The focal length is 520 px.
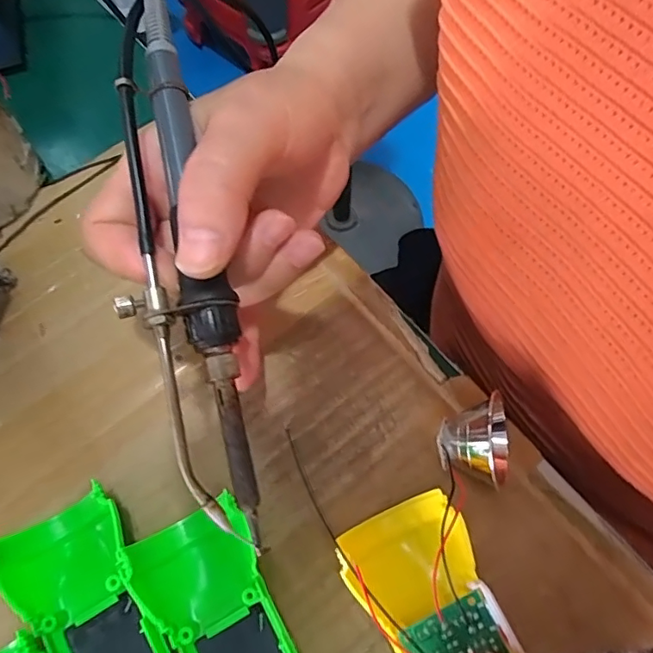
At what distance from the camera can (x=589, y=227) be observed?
202 millimetres

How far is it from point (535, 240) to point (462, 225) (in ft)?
0.13

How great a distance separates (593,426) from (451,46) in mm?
171

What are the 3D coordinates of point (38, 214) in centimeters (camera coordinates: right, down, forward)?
(-17.5, -6.8, 30.9)

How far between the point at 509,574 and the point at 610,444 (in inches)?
2.75

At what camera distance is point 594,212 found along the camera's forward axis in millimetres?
200

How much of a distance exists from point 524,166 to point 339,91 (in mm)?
87

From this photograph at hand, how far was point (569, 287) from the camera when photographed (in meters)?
0.21

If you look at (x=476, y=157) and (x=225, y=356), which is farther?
(x=476, y=157)

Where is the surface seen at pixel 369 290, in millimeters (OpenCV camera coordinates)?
(23, -20, 287)

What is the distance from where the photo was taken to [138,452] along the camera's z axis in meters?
0.25

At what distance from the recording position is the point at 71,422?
0.851 ft

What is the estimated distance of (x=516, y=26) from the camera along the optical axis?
7.76 inches

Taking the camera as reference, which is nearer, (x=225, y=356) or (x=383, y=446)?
(x=225, y=356)

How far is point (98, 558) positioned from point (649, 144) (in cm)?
27.2

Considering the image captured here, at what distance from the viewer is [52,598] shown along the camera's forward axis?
21.3cm

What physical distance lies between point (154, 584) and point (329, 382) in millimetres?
118

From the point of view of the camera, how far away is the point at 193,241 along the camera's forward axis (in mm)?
172

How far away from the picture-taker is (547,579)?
0.740 feet

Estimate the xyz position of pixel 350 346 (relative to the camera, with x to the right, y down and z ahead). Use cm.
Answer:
(1.2, 1.1, 27.1)

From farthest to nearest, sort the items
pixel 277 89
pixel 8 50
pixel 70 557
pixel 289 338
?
pixel 8 50 → pixel 289 338 → pixel 70 557 → pixel 277 89

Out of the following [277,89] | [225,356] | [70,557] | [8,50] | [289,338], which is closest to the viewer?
[225,356]

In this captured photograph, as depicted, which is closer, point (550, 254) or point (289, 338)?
point (550, 254)
